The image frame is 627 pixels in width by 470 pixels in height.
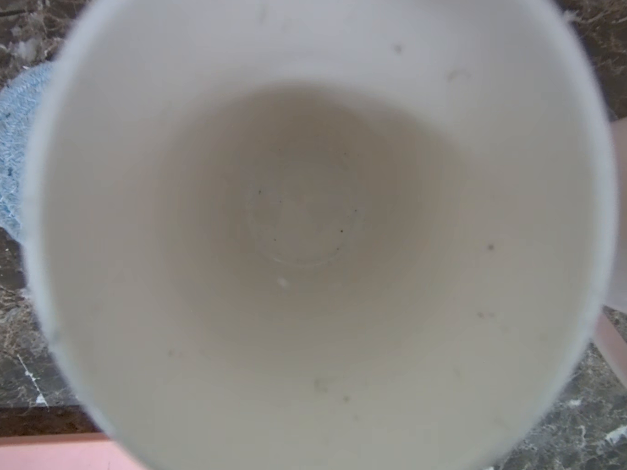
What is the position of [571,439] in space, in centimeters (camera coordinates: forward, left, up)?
(21.5, -17.9, -13.3)

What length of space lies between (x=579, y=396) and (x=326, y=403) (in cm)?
24.3

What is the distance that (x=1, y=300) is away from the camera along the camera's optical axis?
0.578 ft

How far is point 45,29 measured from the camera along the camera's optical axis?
0.17 meters

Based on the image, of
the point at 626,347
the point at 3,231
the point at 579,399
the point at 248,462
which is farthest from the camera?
the point at 579,399

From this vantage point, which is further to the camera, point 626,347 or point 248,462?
point 626,347

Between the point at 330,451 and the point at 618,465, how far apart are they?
294mm

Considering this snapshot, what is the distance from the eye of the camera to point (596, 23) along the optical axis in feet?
0.62

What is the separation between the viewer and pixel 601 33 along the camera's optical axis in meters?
0.19

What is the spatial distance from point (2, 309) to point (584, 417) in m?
0.38

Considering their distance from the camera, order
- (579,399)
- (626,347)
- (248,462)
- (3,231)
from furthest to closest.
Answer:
1. (579,399)
2. (3,231)
3. (626,347)
4. (248,462)

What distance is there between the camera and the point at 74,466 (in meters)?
0.18

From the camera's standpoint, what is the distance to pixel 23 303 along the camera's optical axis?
0.18 meters

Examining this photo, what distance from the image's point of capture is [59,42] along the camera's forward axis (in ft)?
0.55

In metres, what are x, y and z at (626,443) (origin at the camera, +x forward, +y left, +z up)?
(0.219, -0.221, -0.137)

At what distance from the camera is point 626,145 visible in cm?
10.9

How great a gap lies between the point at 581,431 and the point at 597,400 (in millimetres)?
23

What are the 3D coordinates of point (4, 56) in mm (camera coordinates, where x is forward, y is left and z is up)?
(165, 166, 90)

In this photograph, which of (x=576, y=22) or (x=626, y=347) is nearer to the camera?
(x=626, y=347)

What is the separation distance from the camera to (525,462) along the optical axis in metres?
0.21

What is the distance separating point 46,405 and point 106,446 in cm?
4.2

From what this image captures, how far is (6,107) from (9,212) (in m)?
0.05
